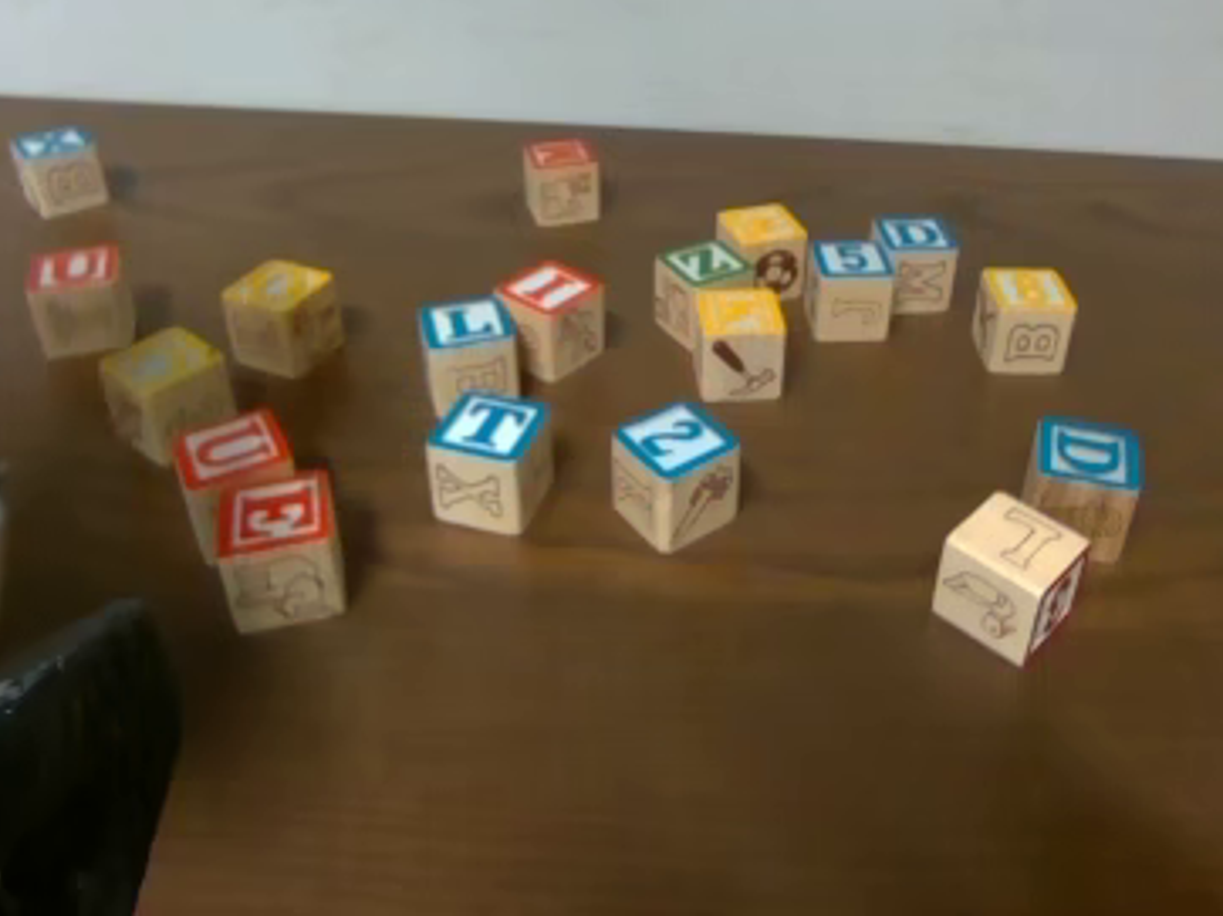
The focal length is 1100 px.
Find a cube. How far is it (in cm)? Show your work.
Location: (491, 447)
Endpoints: (489, 397), (489, 532)
Span in pixels = 532 - 397 = 135 px
Physical span ≈ 4.2 cm
Distance = focal length · physical span / span in pixels = 1100 · 4.2 / 135 = 34.2 cm
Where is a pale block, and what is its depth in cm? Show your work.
Location: (167, 380)
Endpoints: (113, 421), (223, 370)
Span in pixels = √((223 - 113)² + (421 - 370)²) = 121 px
Physical span ≈ 4.1 cm
Distance = focal length · physical span / span in pixels = 1100 · 4.1 / 121 = 37.3 cm
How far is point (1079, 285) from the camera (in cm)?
49.1
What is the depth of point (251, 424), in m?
0.336
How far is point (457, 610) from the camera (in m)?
0.317
